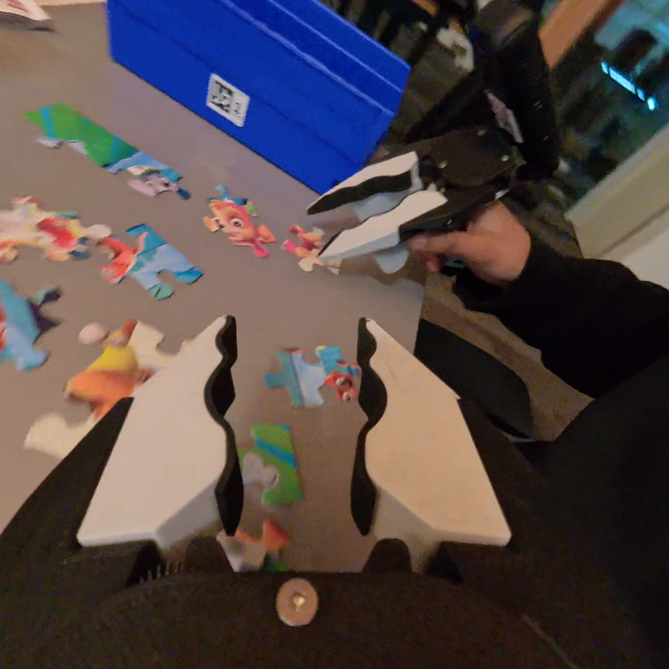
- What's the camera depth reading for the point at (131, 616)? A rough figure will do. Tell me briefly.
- About 4 cm.
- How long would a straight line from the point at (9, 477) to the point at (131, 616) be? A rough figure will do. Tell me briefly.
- Somewhere around 16 cm.
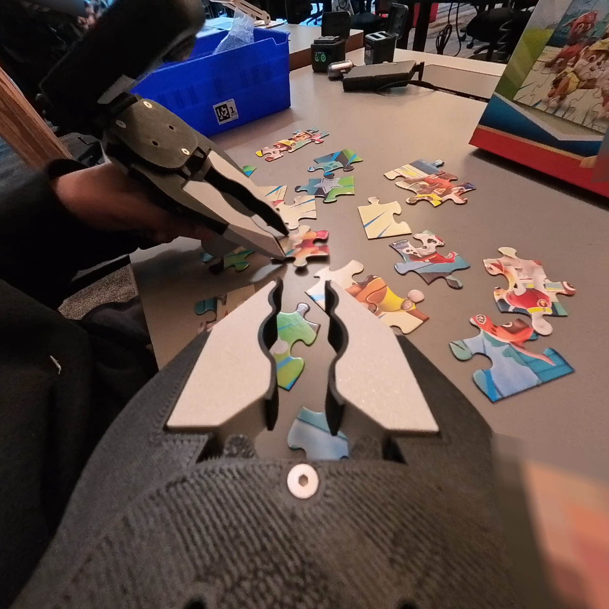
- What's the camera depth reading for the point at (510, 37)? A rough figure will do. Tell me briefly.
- About 128 cm.
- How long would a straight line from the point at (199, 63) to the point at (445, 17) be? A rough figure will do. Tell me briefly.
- Somewhere around 452 cm.
